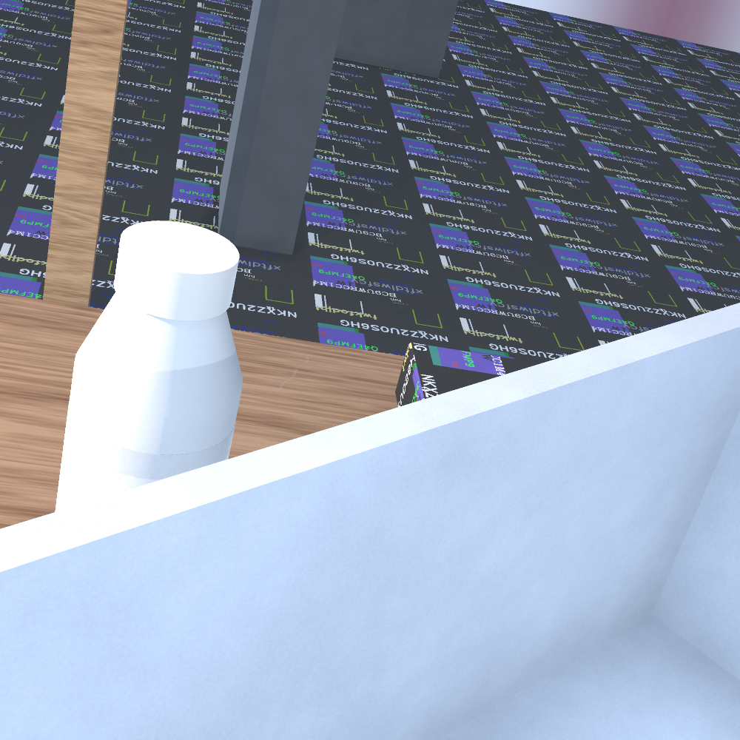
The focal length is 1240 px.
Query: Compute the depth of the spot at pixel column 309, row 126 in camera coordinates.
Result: About 210.4 cm
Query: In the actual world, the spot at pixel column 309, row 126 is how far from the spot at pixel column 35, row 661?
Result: About 195.1 cm
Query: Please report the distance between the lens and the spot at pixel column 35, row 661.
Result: About 20.9 cm
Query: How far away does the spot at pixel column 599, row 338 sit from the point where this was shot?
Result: About 221.7 cm
